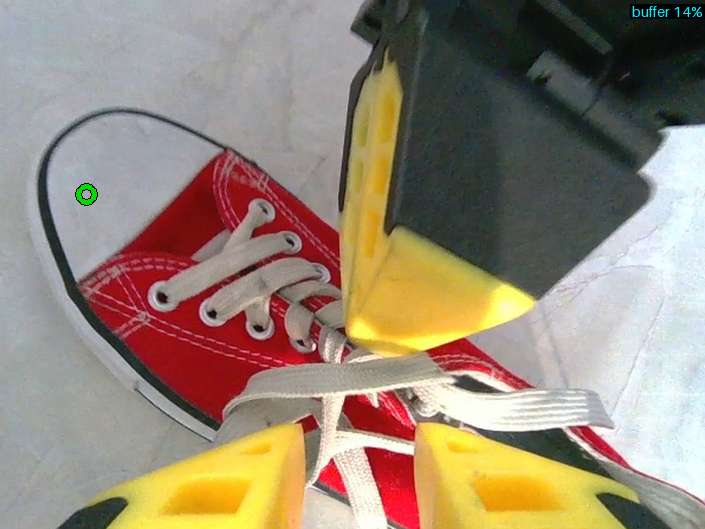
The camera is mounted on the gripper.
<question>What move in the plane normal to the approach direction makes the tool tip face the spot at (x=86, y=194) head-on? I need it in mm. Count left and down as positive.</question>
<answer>+90, -29</answer>
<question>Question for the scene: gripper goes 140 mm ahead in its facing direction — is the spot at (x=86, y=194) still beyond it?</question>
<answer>No.</answer>
